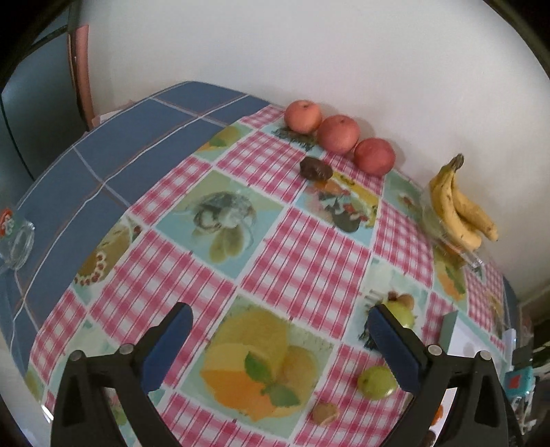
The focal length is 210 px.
the round green fruit seen at (376,382) vs the pink-checked fruit-print tablecloth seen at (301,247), which is further away
Answer:
the pink-checked fruit-print tablecloth
open gripper how much for the dark wrinkled fruit seen at (316,169)? [millimetres]
Answer:
34 mm
how far apart the pink-checked fruit-print tablecloth and the dark wrinkled fruit seen at (316,169)
[millimetres]
Answer:
111 mm
Of the two, the dark wrinkled fruit seen at (316,169) and the small brown nut-like fruit seen at (325,413), which is closest to the camera?
Answer:
the small brown nut-like fruit
